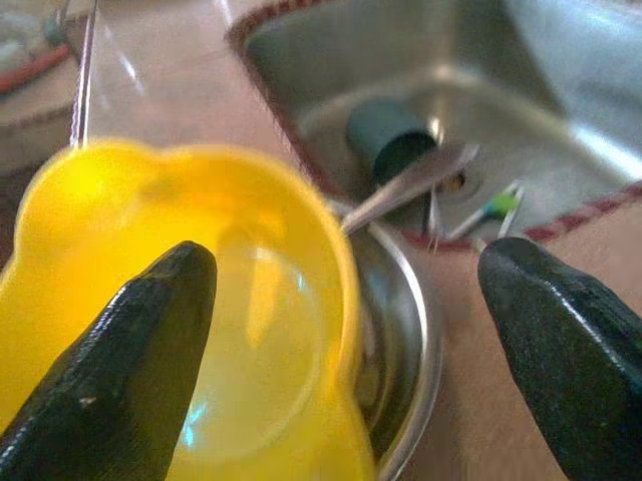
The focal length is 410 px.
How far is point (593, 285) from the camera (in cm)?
7.4
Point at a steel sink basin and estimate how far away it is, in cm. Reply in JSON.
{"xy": [532, 79], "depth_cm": 47.0}
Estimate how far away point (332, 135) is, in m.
0.502
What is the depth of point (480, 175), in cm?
45.1
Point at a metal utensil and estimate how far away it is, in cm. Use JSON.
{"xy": [428, 172], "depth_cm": 16.2}
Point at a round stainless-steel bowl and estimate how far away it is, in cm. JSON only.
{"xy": [404, 308], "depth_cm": 14.5}
